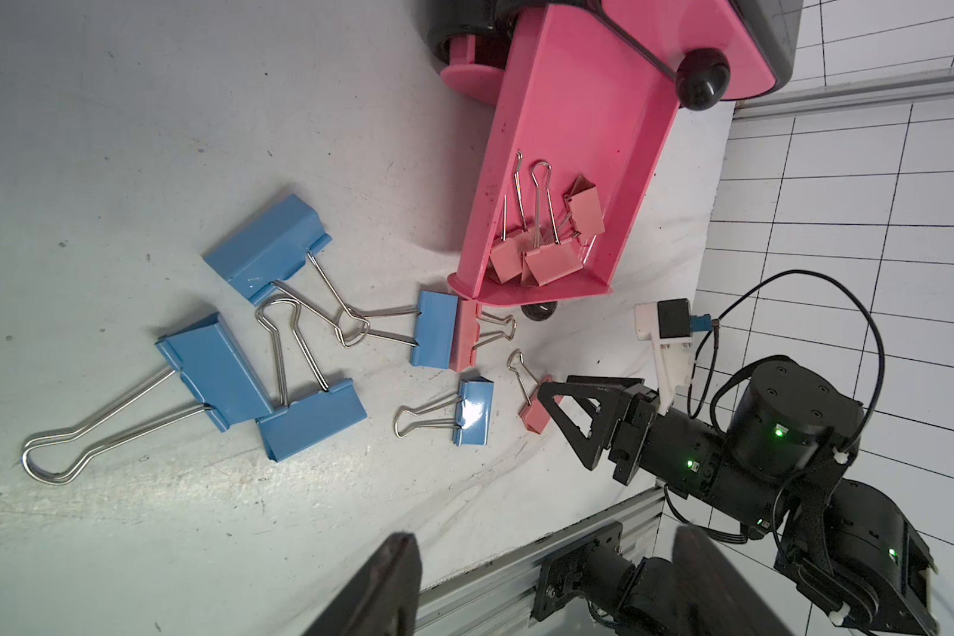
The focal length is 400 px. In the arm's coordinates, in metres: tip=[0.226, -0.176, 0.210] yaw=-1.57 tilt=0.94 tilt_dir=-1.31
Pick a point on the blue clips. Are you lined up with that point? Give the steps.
Blue clips: pixel (310, 419)
Spot straight below the gripper: (248, 367)
Gap right in the image ≈ 0.026 m
Gap up in the image ≈ -0.040 m
Image right, in the arm's axes = (cos(yaw), sin(yaw)) = (cos(-1.57), sin(-1.57)) = (0.001, -1.000)
Image up, in the arm's axes = (-sin(yaw), cos(yaw)) = (1.000, 0.001)
Move = gap right × image right + gap up × image up = 0.026 × (0.001, -1.000) + (-0.040) × (1.000, 0.001) = (-0.040, -0.026) m
New position = tip + move = (0.226, -0.176) + (-0.040, -0.026) = (0.186, -0.202) m
Distance to move = √((-0.040)² + (-0.026)²) = 0.048 m
Lined up (within 0.02 m)? 0.048 ≥ 0.02, so no
